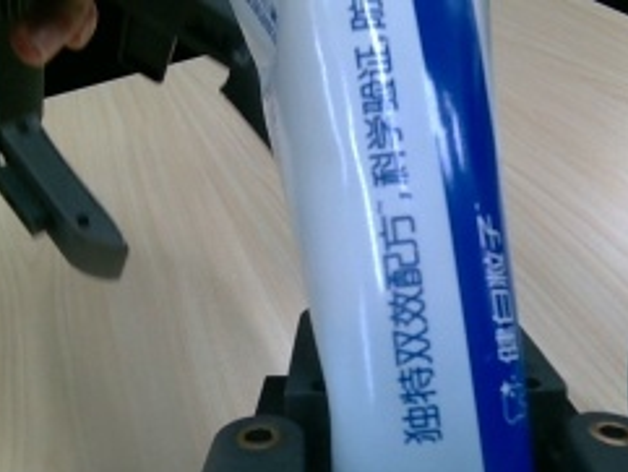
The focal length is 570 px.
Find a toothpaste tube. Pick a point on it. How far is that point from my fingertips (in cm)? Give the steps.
Where the fingertips would meet: pixel (395, 345), depth ≈ 11.2 cm
Toothpaste tube: pixel (373, 66), depth ≈ 6.5 cm
Forward = object depth - fingertip depth = 6.5 - 11.2 = -4.7 cm
Right of the fingertips ≈ -0.6 cm
Down from the fingertips ≈ -3.5 cm
Total distance = sqrt(forward^2 + right^2 + down^2) = sqrt((-4.7)^2 + (-0.6)^2 + (-3.5)^2) = 5.9 cm
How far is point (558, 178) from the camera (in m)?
0.356
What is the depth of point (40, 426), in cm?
25.9
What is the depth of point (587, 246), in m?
0.310
